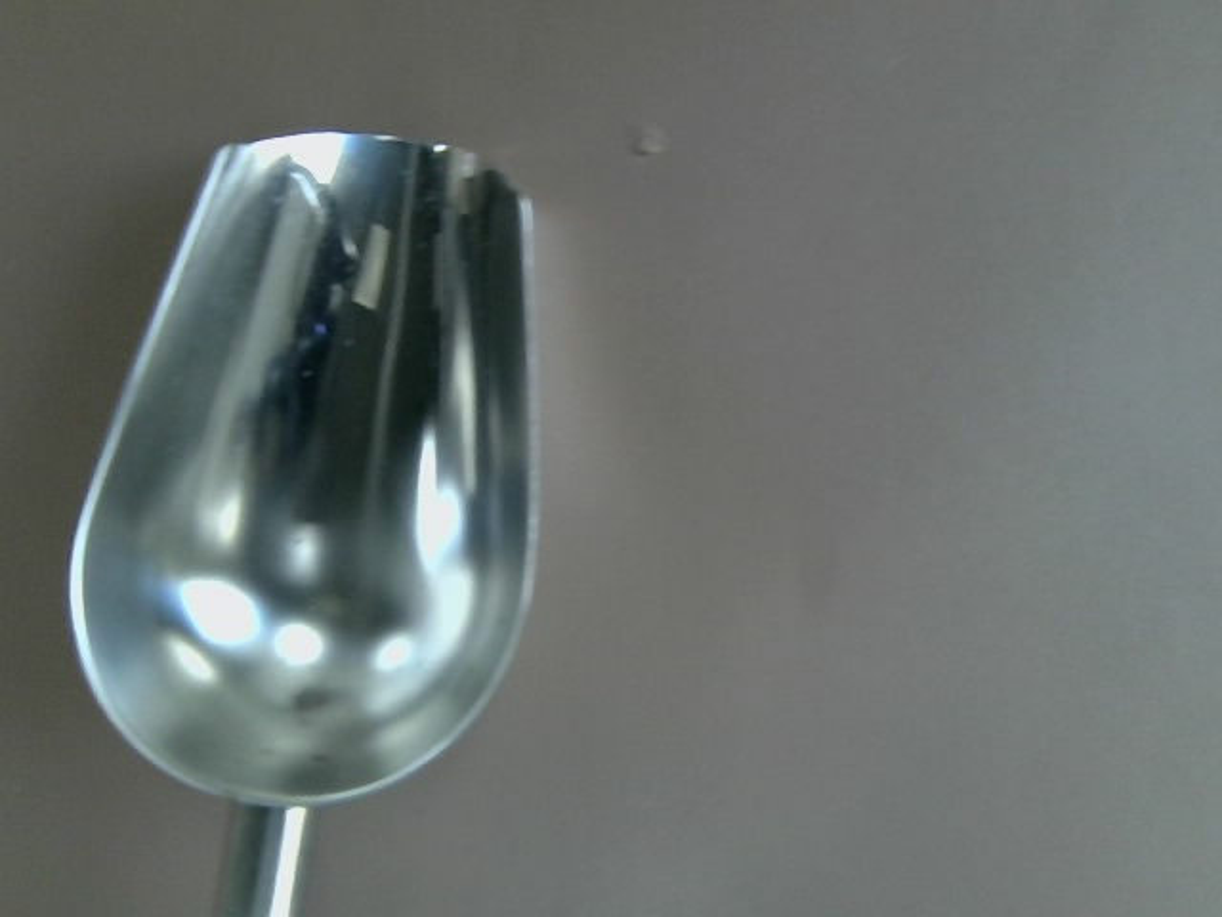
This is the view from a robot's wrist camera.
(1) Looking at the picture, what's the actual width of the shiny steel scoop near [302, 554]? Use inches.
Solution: Around 3.7 inches.
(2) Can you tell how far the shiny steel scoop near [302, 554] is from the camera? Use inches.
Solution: Around 7.8 inches.
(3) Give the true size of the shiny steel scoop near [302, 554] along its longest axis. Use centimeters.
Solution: Around 15.0 centimeters.
